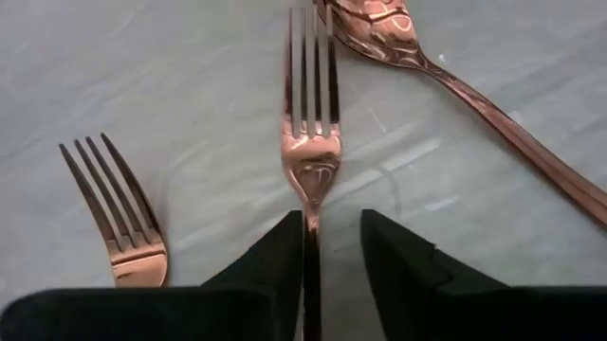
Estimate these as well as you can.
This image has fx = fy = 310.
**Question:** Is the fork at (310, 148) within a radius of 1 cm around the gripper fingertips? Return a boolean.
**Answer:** false

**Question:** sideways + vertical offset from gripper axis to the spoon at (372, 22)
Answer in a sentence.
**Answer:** Move the gripper 1.5 cm to the right and 7.0 cm up.

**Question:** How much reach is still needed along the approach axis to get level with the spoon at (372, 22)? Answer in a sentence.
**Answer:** The approach depth from the fingertips to the spoon at (372, 22) is about 3.3 cm.

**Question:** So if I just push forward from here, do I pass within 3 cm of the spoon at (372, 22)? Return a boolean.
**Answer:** false

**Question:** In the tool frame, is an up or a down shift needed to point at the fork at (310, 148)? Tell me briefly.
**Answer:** Move the gripper up.

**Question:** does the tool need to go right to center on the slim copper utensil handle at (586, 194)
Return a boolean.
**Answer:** true

